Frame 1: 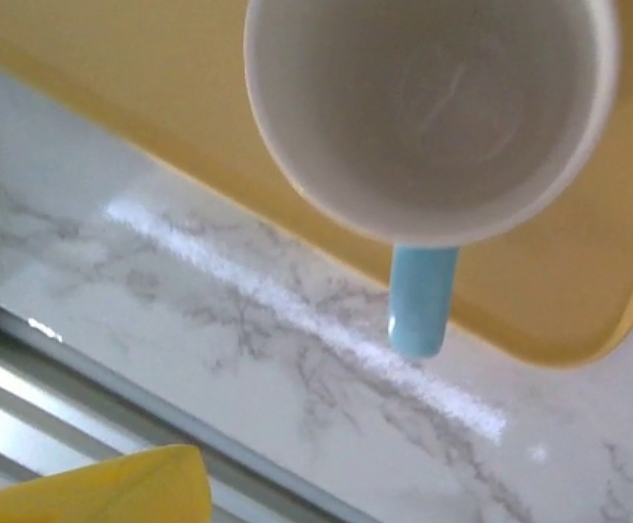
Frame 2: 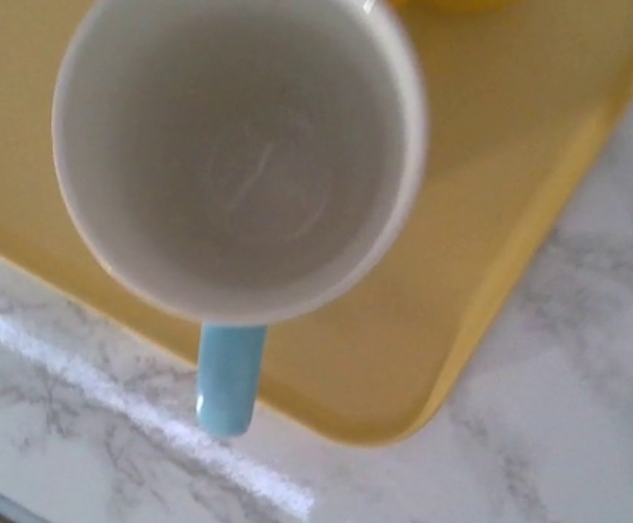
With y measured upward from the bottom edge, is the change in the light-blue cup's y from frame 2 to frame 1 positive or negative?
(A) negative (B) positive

B

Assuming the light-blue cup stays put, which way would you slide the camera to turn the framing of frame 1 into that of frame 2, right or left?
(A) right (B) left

A

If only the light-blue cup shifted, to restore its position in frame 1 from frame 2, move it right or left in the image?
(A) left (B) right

B

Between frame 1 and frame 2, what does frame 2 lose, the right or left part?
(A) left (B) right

A

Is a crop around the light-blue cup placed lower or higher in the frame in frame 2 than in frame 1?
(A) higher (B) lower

B

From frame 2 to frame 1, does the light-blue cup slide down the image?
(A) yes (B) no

B

